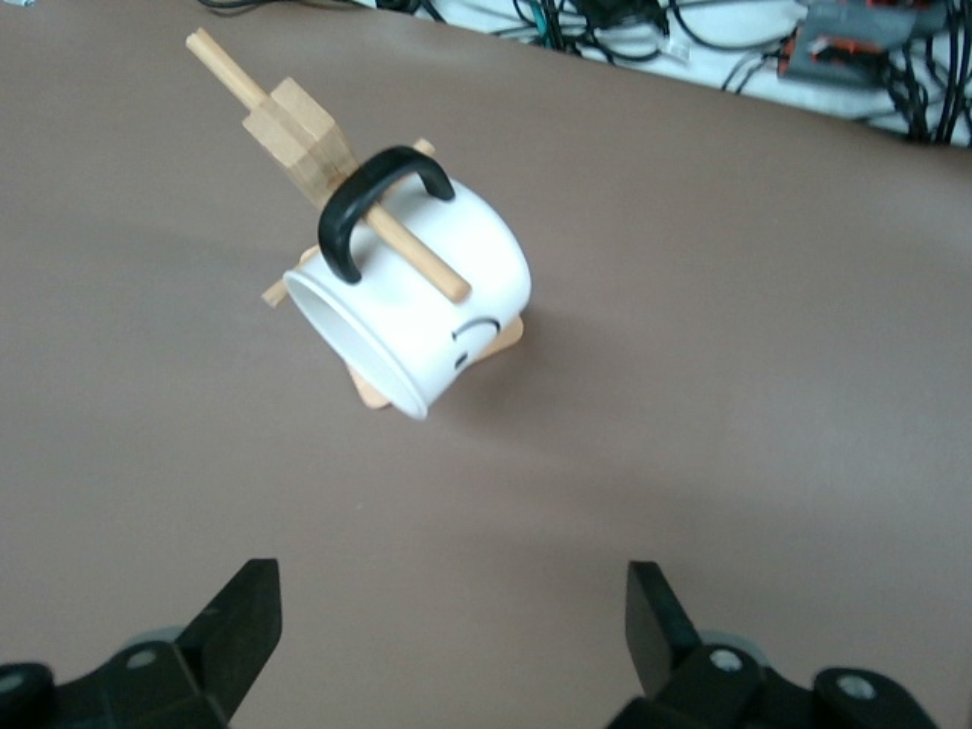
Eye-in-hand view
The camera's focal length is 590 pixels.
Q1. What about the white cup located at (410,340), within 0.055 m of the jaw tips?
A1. no

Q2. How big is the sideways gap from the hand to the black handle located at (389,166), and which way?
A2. It comes to 0.028 m left.

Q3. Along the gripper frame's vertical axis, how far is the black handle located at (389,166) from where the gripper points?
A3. Move 0.133 m up.

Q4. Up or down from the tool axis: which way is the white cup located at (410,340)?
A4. It's up in the gripper's frame.

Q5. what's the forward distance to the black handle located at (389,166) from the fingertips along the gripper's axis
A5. Roughly 0.067 m ahead of the tips.

